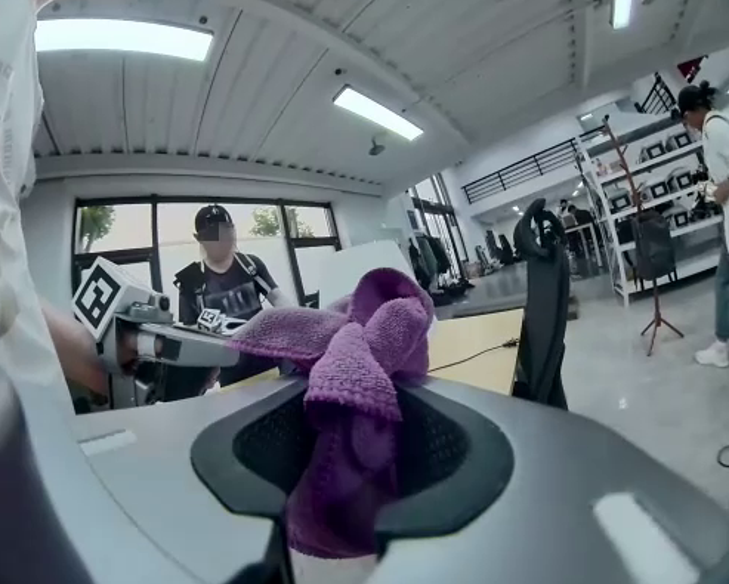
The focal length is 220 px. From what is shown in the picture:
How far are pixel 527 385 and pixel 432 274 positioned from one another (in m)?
3.690

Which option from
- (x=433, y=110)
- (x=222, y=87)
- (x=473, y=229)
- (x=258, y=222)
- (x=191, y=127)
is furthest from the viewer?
(x=473, y=229)

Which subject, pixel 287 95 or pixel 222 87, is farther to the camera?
pixel 287 95

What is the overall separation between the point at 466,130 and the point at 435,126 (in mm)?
625

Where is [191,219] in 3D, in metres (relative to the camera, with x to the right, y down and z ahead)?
(-2.055, -0.809, 2.123)

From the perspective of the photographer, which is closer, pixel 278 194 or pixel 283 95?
pixel 283 95

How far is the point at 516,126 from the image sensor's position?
2351mm

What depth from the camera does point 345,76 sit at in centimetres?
143.4

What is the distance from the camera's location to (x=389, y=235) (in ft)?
11.137

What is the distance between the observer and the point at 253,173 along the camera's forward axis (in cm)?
232.0

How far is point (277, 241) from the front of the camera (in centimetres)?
289.2

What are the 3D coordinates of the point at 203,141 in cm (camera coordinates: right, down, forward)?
(-168.1, -152.4, 166.1)

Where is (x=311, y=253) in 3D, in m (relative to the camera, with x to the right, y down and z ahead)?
(-0.802, -0.571, 3.245)

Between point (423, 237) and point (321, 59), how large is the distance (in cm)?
341.9

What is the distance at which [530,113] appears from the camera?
2.143 m

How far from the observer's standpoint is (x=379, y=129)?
2349 mm

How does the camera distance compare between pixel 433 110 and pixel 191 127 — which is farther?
pixel 433 110

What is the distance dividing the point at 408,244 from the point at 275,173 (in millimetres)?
2670

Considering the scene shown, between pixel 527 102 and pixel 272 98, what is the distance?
3326 millimetres

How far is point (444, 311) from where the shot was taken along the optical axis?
12.097 feet

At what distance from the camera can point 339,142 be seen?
2442 millimetres

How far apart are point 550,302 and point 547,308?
1.7 centimetres

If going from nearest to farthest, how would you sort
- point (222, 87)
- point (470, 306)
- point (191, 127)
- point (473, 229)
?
1. point (222, 87)
2. point (191, 127)
3. point (470, 306)
4. point (473, 229)
